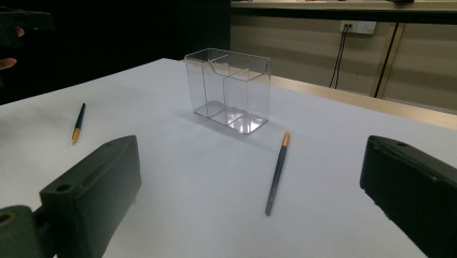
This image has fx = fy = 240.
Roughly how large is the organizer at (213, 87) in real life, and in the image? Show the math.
Physical size ≈ 13.0 cm
Opposite edges: (190, 89), (269, 93)
Apparent size = sqrt((269 - 190)^2 + (93 - 89)^2) = 79 px
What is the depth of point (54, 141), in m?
0.36
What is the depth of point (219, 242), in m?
0.21
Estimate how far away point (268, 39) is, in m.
1.64
